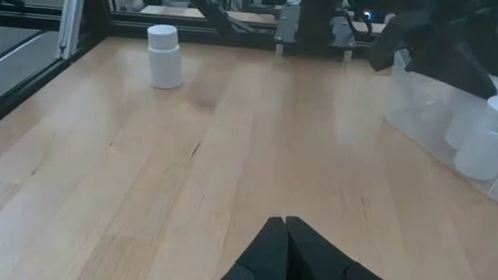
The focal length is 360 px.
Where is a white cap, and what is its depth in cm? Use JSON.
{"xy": [163, 41], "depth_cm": 42.7}
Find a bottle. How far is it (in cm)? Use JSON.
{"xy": [485, 150], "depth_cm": 32.6}
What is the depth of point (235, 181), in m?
0.331
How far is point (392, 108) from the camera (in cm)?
41.5
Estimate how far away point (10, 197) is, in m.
0.305
